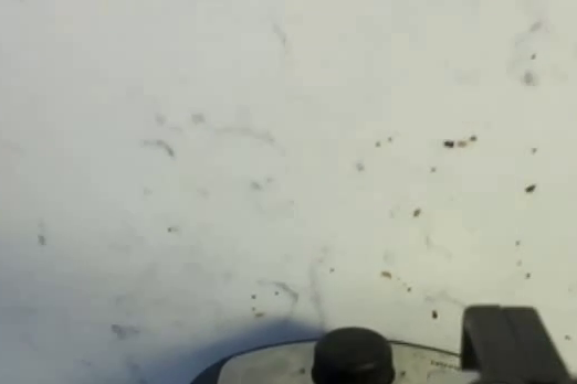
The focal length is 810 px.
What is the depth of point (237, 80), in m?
0.277
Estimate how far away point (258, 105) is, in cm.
28.1
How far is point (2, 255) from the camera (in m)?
0.313
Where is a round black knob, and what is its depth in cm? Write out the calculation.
Location: (353, 362)
Opposite edges: (314, 357), (392, 360)
Size in pixels = sqrt((392 - 314)^2 + (360 - 357)^2) = 78 px
True size ≈ 2.7 cm
Depth = focal length * true size / size in pixels = 810 * 2.7 / 78 = 28.0 cm
